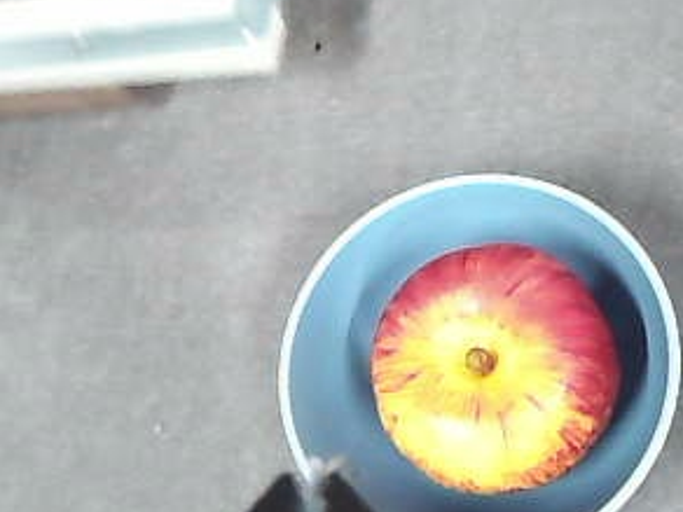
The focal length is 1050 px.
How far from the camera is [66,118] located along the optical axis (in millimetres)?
475

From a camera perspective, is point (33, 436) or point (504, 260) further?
point (33, 436)

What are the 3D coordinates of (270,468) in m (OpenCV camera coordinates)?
(-0.026, 0.079, 0.386)

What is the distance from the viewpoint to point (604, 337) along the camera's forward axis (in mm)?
304

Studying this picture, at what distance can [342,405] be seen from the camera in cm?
34.6

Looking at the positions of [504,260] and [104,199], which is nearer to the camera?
[504,260]

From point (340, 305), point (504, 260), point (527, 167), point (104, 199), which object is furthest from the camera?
point (104, 199)

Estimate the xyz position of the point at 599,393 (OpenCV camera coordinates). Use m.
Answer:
(0.073, 0.039, 0.299)

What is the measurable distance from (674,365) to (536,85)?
5.75 inches

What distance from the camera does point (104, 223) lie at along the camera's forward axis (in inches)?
17.63

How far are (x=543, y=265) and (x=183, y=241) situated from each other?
0.173 m

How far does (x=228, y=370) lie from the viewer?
40.5cm

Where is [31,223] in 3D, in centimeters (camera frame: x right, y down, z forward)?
(-13.6, -1.4, 46.2)

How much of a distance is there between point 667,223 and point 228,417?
17.4 cm

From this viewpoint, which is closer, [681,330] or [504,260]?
[504,260]

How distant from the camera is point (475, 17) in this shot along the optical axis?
1.369 ft

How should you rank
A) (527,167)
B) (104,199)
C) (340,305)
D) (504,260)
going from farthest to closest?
1. (104,199)
2. (527,167)
3. (340,305)
4. (504,260)

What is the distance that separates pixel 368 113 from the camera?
420mm

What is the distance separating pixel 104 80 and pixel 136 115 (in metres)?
0.025

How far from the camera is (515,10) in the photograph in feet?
1.350

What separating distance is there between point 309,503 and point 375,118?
1.028 feet

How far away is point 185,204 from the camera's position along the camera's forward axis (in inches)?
17.18

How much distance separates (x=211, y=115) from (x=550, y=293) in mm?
197
